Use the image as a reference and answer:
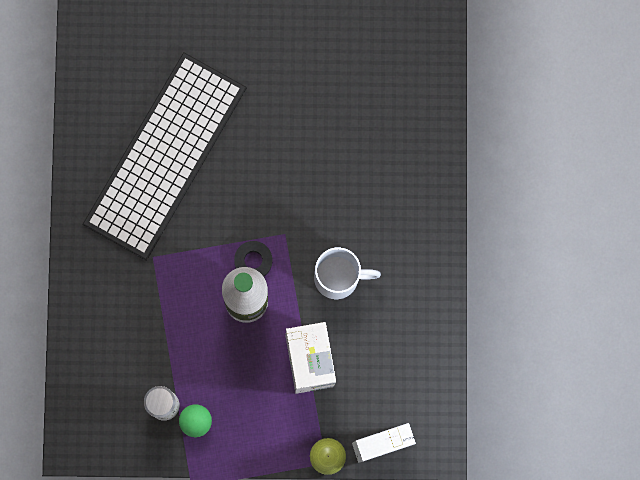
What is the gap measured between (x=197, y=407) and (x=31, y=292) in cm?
93.9

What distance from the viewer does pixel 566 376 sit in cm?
392.7

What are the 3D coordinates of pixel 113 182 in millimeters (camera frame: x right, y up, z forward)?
(-365, 102, 3182)

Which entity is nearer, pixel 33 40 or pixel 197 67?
pixel 197 67

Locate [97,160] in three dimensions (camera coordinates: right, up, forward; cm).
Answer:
(-39.6, 14.1, 320.4)

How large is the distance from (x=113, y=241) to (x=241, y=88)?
355 mm

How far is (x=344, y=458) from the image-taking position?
3099 millimetres

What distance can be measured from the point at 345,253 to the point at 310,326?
172 millimetres

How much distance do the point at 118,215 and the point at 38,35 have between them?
965 millimetres

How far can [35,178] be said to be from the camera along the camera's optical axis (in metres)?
3.96

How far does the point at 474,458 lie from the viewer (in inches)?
153.47

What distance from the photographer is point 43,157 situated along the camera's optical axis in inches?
156.15

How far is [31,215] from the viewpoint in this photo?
394.8 centimetres

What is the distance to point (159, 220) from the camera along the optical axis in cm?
317.4

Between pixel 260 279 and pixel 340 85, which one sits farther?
pixel 340 85

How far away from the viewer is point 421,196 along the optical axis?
3208 mm

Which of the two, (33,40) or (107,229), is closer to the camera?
(107,229)

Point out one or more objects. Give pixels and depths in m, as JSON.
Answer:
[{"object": "mug", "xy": [340, 273], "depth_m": 3.182}]
